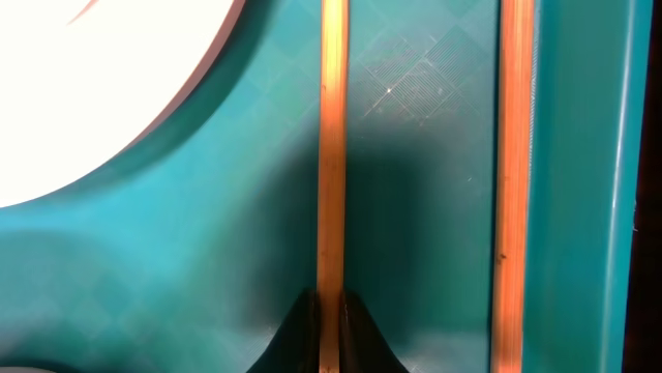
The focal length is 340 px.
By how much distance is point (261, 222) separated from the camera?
3.96 inches

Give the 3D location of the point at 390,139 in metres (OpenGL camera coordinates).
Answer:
(0.017, 0.013, -0.094)

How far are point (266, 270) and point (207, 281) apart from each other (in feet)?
0.065

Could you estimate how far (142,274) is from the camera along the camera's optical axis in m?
0.107

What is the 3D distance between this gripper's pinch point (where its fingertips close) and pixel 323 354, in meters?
0.014

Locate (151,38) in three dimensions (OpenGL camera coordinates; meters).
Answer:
(-0.043, 0.036, -0.082)

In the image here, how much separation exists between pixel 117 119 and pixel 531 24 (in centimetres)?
10.6

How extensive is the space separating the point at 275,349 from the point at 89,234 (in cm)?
8.4

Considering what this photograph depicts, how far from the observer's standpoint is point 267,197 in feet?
0.327

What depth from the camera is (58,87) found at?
9.1cm

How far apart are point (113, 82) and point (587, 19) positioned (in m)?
0.116

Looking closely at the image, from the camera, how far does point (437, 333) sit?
97 mm

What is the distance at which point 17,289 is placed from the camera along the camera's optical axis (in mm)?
114

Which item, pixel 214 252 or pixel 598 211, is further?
pixel 214 252

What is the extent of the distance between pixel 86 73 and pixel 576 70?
0.125 metres

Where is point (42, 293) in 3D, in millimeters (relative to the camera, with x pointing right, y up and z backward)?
(-97, -37, -113)

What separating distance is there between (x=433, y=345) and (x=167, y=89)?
0.325ft

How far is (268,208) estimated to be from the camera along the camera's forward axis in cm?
10.0

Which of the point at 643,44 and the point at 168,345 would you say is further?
the point at 168,345

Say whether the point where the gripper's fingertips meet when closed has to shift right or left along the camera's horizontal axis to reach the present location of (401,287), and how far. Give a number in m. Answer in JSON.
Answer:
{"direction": "right", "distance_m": 0.022}

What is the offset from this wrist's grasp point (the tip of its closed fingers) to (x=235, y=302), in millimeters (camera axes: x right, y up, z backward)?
(-29, -2, -9)

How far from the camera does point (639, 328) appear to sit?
0.293ft

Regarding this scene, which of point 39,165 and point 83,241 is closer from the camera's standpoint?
point 39,165

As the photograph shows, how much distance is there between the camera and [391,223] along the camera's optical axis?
96mm
